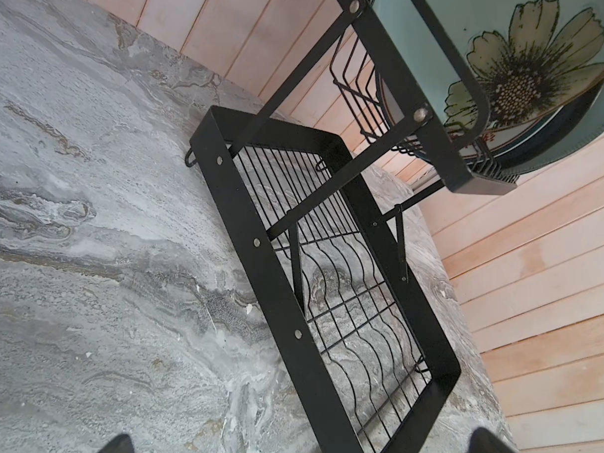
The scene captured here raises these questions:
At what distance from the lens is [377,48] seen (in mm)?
259

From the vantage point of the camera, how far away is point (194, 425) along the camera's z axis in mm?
269

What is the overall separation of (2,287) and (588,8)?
45.1 cm

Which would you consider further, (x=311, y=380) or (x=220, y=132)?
(x=220, y=132)

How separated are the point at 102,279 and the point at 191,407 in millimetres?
127

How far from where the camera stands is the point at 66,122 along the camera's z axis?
13.06 inches

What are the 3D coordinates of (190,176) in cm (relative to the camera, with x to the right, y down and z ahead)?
(-13.4, -5.3, 40.4)

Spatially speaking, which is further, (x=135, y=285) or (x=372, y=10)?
(x=135, y=285)

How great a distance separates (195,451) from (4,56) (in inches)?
14.77

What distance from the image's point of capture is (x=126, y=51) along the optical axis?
0.436 metres

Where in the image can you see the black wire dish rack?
(277,281)

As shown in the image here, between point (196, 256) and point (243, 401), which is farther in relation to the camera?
point (196, 256)

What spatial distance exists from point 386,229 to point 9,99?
0.483 meters

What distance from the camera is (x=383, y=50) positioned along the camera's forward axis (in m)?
0.257

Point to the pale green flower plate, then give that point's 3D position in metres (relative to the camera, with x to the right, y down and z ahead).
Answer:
[526,70], at (0.178, -0.114, 0.278)

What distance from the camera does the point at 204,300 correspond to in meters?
0.334

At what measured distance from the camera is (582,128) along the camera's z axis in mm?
282

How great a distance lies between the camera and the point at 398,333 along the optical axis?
553 millimetres

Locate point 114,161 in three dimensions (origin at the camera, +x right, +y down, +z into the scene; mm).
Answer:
(-190, -60, 346)
